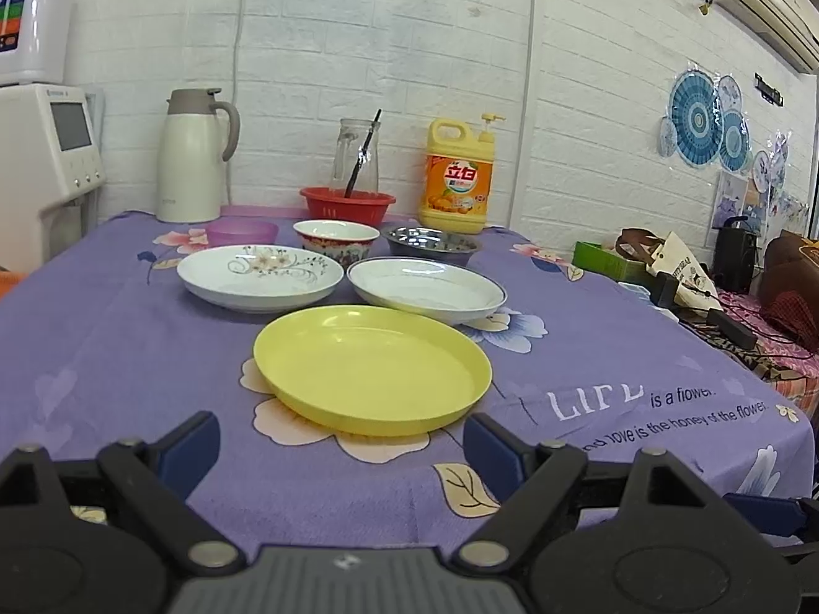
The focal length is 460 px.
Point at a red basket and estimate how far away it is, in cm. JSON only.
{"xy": [366, 207], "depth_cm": 81.9}
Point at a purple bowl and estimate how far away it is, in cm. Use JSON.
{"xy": [228, 229], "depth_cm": 63.0}
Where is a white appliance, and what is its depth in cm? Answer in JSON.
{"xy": [4, 165], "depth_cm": 61.0}
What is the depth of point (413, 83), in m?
0.924
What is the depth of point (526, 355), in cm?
40.9
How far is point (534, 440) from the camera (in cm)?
28.6
